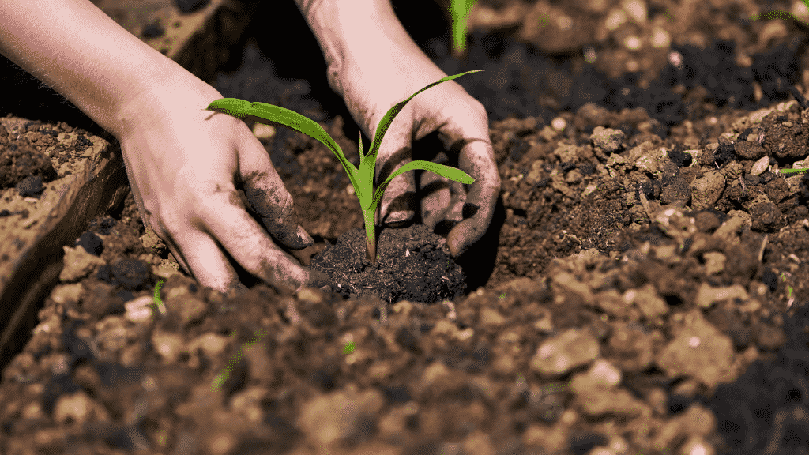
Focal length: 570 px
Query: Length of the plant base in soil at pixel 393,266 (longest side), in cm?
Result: I'd guess 9.0cm.
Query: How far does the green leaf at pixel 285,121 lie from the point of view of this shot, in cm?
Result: About 31.1cm from the camera.
